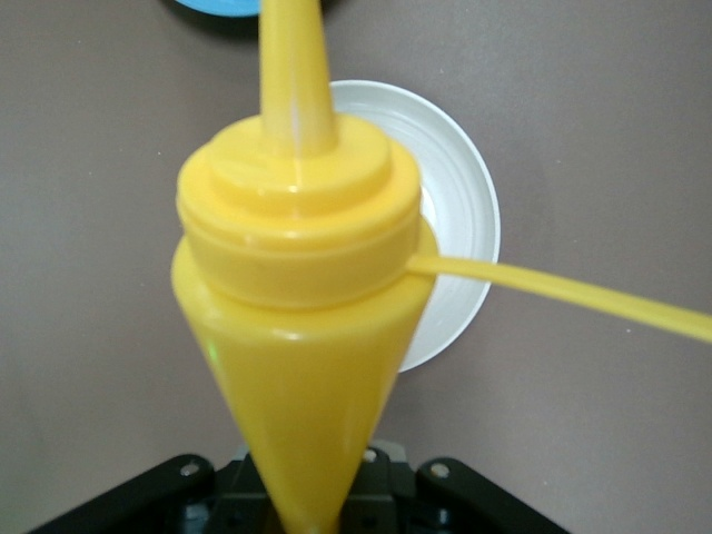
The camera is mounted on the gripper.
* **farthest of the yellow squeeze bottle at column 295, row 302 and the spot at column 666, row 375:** The spot at column 666, row 375.
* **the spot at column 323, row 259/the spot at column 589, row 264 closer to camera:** The spot at column 323, row 259.
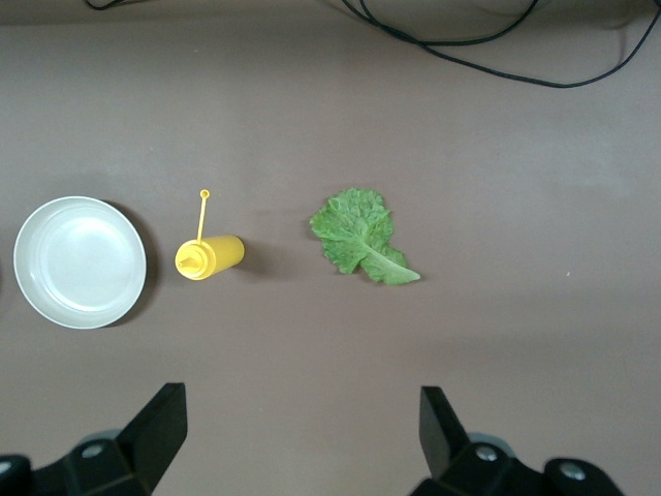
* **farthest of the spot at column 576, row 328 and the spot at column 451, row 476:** The spot at column 576, row 328.
